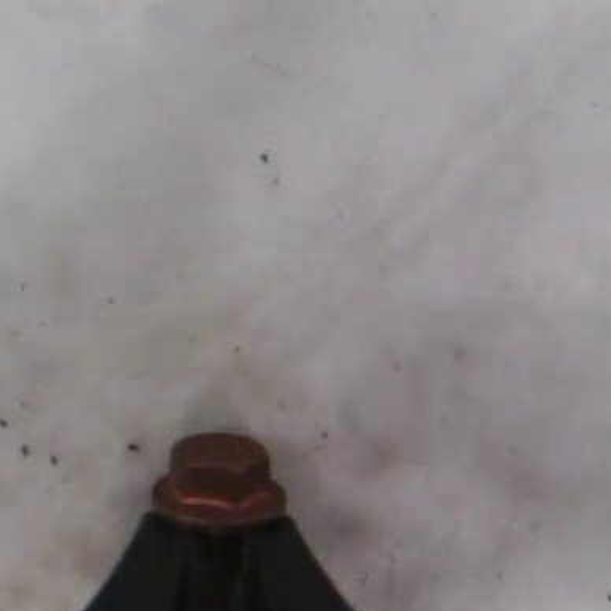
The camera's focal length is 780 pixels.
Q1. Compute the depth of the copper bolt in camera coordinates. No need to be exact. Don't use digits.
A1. Eleven centimetres.

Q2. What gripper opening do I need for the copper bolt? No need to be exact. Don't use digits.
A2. Two centimetres.

